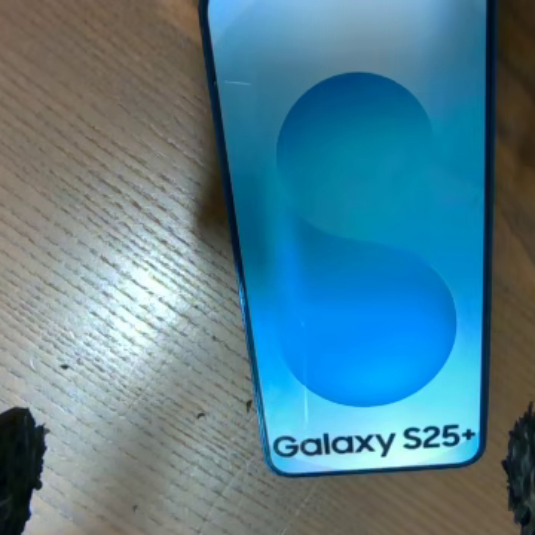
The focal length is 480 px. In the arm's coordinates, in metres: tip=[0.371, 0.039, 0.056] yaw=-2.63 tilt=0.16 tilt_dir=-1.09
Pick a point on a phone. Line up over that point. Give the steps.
Phone: pixel (352, 79)
Spot straight below the gripper: (274, 322)
Error right in the image ≈ 0.020 m
Error up in the image ≈ 0.070 m
Image right, in the arm's axes = (cos(yaw), sin(yaw)) = (cos(-2.63), sin(-2.63)) = (-0.872, -0.490)
Image up, in the arm's axes = (-sin(yaw), cos(yaw)) = (0.490, -0.872)
Move = error right * image right + error up * image up = 0.020 * (-0.872, -0.490) + 0.070 * (0.490, -0.872) = (0.017, -0.071) m
Goal = tip + move = (0.371, 0.039) + (0.017, -0.071) = (0.388, -0.032) m
Length of the move = sqrt(0.017^2 + (-0.071)^2) = 0.073 m
Lined up before the move (within 0.02 m)? 0.073 >= 0.02, so no
